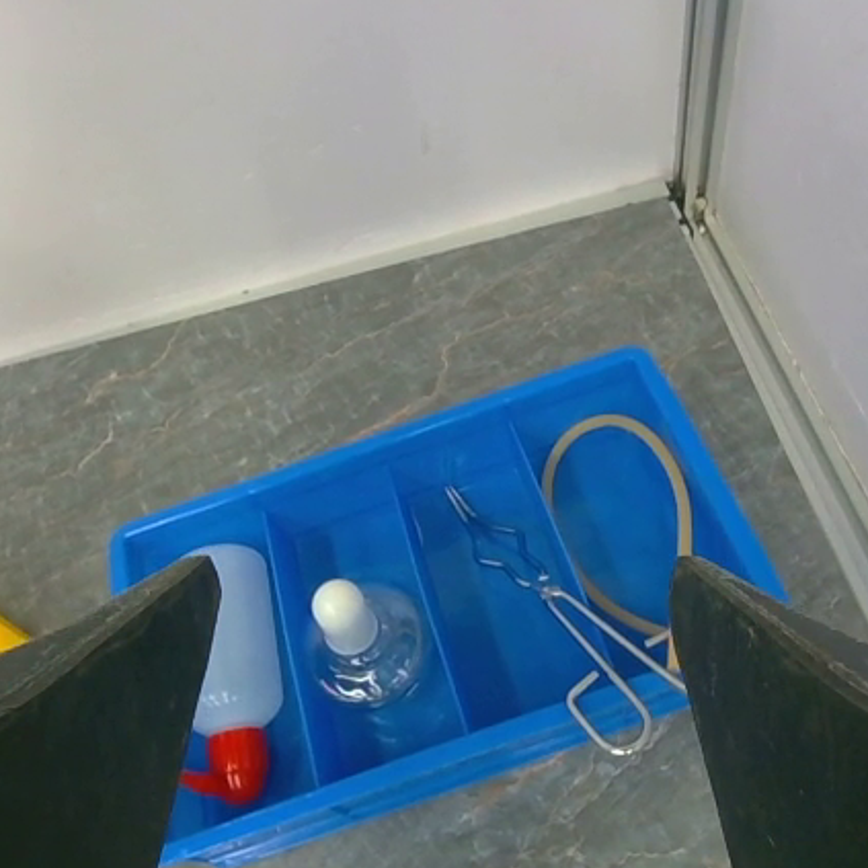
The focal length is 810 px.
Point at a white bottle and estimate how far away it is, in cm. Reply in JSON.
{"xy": [239, 700], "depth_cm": 45.3}
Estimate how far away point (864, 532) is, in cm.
51.1
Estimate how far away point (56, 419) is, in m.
0.657
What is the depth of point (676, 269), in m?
0.623
